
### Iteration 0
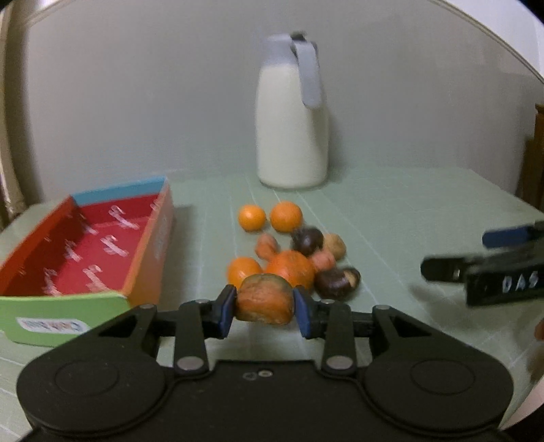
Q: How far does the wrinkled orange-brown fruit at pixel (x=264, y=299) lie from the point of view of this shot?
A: Around 13.2 cm.
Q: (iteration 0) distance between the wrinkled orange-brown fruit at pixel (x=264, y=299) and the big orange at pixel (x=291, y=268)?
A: Around 6.5 cm.

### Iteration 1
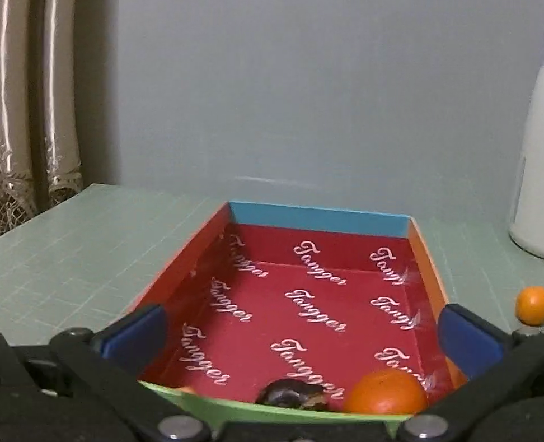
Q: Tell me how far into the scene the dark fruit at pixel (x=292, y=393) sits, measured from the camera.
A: Around 19.2 cm.
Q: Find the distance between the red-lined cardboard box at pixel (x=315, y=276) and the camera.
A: Around 36.1 cm.

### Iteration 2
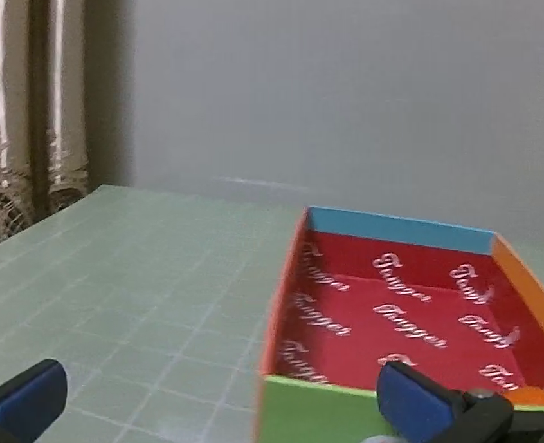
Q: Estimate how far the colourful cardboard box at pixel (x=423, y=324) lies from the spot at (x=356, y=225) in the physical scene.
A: Around 10.0 cm.
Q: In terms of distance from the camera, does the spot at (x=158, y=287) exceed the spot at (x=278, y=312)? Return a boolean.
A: True
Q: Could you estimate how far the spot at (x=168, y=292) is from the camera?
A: Around 35.4 cm.

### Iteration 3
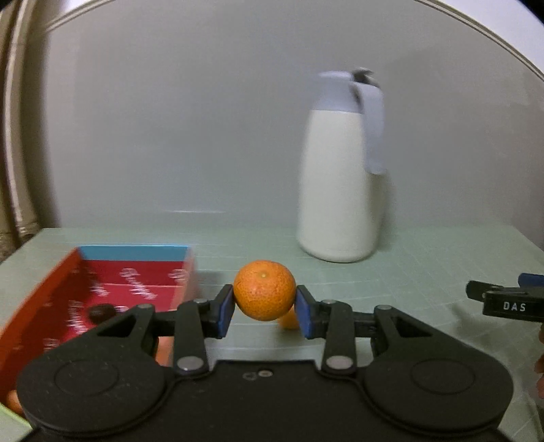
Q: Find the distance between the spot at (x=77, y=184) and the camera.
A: Around 46.5 cm.
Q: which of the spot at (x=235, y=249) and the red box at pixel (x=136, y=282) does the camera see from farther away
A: The spot at (x=235, y=249).
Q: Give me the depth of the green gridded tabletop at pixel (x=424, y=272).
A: Around 32.4 cm.
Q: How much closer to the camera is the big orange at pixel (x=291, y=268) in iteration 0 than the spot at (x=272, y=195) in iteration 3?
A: 29.5 cm.
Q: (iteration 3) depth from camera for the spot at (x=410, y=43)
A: Around 36.1 cm.

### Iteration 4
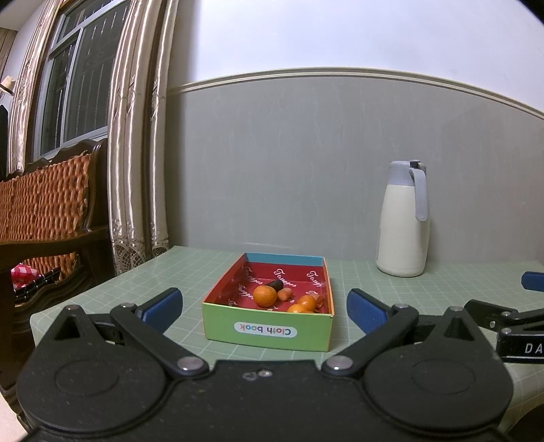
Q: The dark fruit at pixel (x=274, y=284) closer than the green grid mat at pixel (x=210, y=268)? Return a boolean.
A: True
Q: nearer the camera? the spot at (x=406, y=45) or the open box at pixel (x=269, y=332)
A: The open box at pixel (x=269, y=332).
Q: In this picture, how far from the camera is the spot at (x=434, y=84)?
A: Around 54.8 cm.
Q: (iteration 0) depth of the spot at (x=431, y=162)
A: Around 60.7 cm.
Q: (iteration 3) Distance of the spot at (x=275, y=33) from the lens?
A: Around 36.8 cm.
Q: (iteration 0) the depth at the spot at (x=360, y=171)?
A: Around 52.4 cm.
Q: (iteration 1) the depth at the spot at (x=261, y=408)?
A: Around 14.5 cm.
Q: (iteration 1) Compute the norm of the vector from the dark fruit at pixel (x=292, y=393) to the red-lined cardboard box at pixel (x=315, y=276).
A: Around 17.4 cm.
